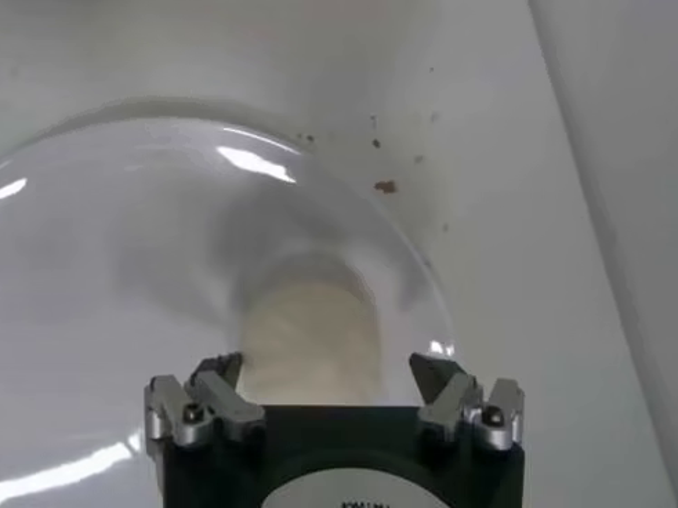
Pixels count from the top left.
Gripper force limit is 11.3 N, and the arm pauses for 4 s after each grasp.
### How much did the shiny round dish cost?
The photo can't tell me that.

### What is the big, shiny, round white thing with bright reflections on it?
It looks like a plate.

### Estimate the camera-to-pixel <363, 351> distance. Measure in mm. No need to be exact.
273 millimetres

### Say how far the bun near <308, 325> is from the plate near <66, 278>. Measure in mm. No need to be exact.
136 millimetres

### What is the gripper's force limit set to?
11.3 N

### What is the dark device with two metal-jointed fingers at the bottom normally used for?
Gripping and picking things up.

